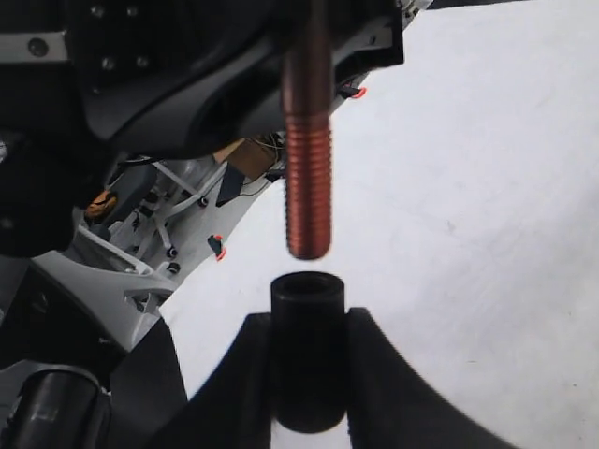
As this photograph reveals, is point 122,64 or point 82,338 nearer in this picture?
point 122,64

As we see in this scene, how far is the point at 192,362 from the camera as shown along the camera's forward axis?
522 millimetres

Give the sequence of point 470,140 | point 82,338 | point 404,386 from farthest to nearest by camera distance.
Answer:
point 82,338 > point 470,140 > point 404,386

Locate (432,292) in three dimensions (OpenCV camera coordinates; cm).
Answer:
(10.2, 6.9, 36.5)

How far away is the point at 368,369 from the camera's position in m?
0.087

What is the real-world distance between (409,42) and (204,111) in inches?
24.11

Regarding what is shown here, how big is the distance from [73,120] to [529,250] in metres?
0.311

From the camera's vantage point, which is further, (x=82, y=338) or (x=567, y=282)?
(x=82, y=338)

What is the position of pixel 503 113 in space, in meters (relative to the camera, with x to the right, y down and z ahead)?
(0.190, -0.087, 0.442)

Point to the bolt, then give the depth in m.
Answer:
(308, 179), 0.090 m

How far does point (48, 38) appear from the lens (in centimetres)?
11.4

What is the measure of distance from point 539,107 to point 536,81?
0.038 metres

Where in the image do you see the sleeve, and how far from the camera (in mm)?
[308,375], 102 mm

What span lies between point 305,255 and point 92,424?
1.230ft

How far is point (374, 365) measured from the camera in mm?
88

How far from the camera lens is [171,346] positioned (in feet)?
1.857

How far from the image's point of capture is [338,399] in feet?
0.342

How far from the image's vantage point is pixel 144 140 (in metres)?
0.114

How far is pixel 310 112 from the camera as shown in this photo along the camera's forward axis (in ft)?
0.278
